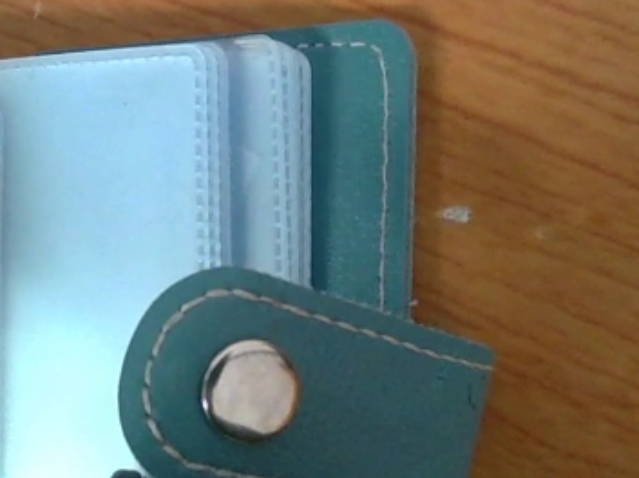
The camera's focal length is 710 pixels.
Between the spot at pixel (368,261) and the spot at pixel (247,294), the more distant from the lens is the spot at pixel (368,261).
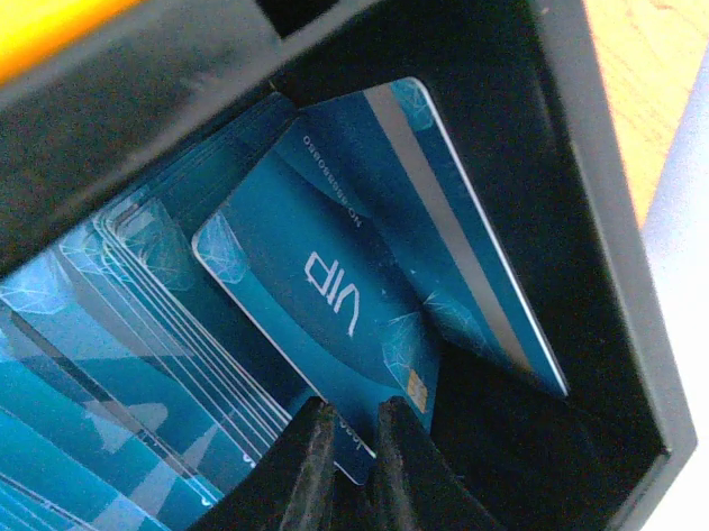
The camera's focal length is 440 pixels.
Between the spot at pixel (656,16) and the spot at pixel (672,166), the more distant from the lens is the spot at pixel (672,166).
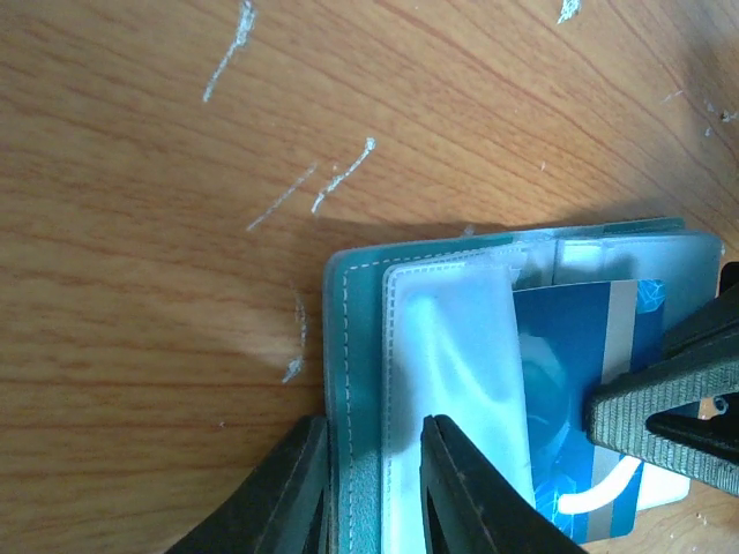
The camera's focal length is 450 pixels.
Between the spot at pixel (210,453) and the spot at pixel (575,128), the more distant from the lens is the spot at pixel (575,128).
